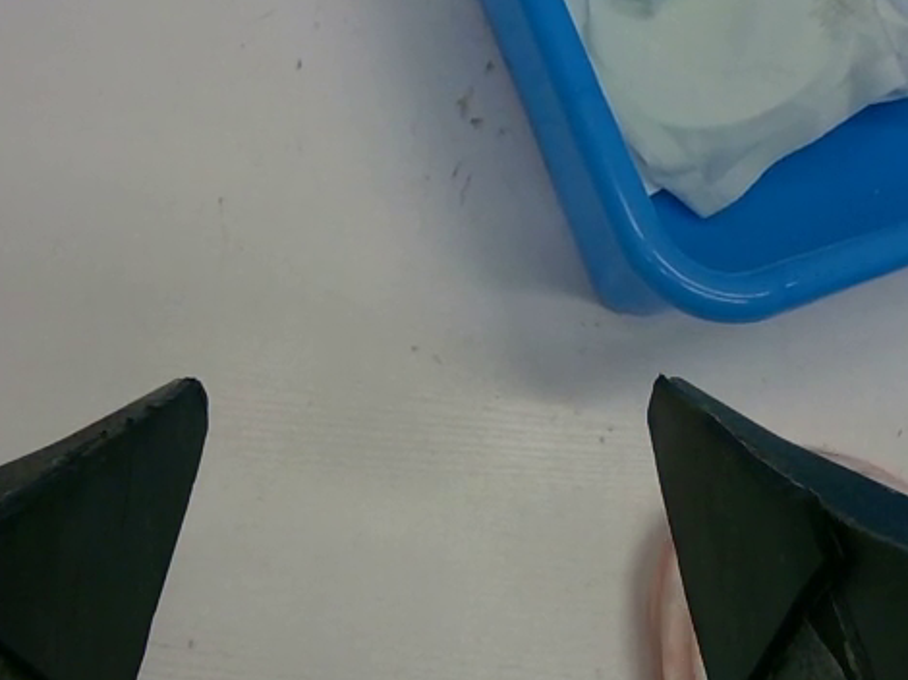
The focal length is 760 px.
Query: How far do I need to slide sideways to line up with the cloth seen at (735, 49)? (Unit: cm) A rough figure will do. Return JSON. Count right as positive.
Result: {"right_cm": 14}
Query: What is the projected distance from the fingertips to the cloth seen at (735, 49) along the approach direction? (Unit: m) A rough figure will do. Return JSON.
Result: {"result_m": 0.27}
